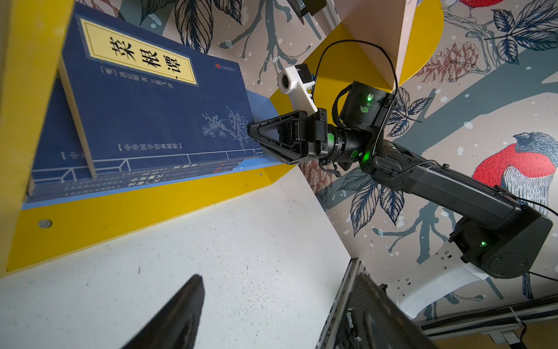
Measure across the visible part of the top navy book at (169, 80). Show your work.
Real span ~ 19.7 cm
Opposite edges: (64, 92), (240, 72)
Apparent span = sqrt((240 - 64)**2 + (92 - 72)**2) = 177 px
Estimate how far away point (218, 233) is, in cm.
38.3
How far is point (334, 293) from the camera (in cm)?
56.3
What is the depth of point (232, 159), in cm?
23.9
